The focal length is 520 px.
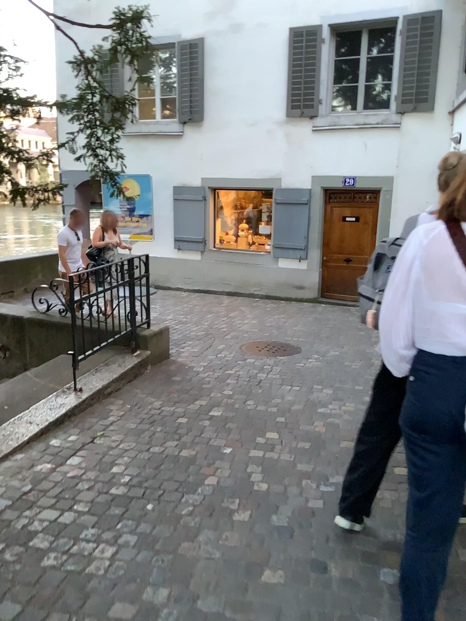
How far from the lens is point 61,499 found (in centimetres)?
272

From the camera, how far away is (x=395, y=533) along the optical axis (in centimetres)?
244

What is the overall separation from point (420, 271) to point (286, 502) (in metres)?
1.68

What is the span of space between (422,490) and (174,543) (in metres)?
1.25

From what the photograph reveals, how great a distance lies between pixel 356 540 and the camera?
2369 mm

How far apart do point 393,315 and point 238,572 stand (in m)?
1.31

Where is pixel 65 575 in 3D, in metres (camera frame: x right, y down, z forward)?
(-0.69, 1.12, 2.13)

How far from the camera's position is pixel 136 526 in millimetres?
2488

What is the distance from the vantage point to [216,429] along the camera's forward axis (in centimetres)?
364

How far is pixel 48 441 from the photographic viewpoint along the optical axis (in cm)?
342

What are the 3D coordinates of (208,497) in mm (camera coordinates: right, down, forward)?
(-124, 1027, 2744)

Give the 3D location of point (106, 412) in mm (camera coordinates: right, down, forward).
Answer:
(-960, 834, 3965)

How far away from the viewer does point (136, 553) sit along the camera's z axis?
228cm

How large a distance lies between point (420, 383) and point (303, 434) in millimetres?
2134

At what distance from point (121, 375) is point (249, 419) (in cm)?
144

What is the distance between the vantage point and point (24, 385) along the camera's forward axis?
4.28 m

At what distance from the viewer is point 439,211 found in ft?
4.90
